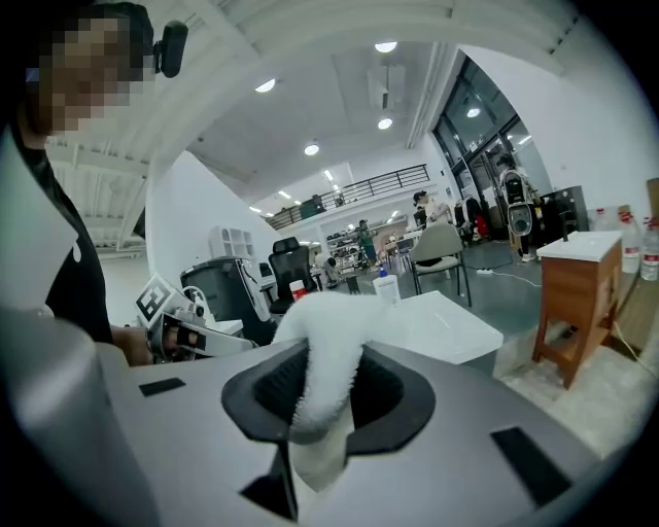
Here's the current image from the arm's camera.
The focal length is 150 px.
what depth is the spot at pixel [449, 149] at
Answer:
Around 3.791 m.
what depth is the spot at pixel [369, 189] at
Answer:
Around 5.942 m.
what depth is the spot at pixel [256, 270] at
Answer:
Around 3.366 m.
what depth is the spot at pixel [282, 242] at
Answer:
Around 1.917 m.
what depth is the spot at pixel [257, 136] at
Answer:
Around 3.738 m.
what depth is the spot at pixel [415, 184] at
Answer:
Around 5.397 m.
